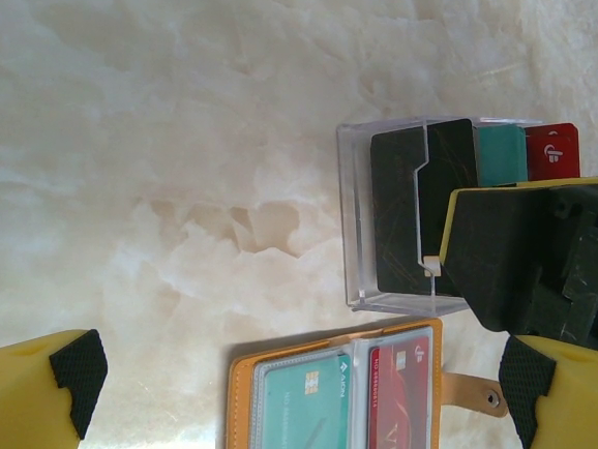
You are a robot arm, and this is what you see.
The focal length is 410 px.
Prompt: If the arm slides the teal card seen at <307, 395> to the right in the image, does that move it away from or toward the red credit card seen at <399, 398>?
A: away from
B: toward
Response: B: toward

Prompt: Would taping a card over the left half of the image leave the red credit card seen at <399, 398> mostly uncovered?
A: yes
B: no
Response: A: yes

